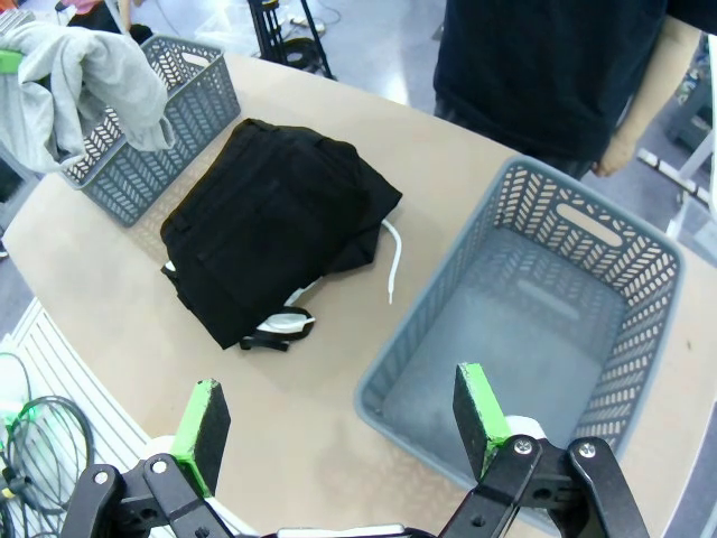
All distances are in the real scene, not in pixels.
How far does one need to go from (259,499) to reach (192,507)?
38.4cm

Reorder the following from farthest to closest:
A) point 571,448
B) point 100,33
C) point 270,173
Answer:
point 270,173 > point 100,33 > point 571,448

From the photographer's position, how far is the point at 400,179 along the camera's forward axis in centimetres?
54.1

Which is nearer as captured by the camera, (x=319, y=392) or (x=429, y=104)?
(x=319, y=392)

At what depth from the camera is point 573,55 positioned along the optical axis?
0.463 metres

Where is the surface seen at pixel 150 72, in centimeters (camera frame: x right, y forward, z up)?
(-19.9, 31.9, 19.7)

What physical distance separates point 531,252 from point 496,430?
41.6cm

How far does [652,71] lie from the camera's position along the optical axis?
18.94 inches

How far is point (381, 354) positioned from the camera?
319 mm

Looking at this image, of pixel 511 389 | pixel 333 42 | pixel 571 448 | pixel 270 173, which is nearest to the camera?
pixel 571 448

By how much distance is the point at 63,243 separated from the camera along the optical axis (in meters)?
0.573

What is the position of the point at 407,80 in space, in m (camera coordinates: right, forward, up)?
(0.243, 1.870, 0.994)

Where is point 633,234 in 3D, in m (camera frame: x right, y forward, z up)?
(0.286, 0.356, 0.046)

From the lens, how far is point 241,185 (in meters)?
0.458

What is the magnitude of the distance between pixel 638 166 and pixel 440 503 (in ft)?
6.053

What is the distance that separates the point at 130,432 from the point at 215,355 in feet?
0.938

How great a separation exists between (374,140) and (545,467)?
546 millimetres

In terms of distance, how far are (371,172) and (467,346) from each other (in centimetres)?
22.9

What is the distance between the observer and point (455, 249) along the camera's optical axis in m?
0.352

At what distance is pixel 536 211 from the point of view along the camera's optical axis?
1.417 ft

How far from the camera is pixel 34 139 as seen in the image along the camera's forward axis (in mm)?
247

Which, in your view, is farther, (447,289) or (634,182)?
(634,182)

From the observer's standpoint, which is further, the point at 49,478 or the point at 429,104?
the point at 429,104
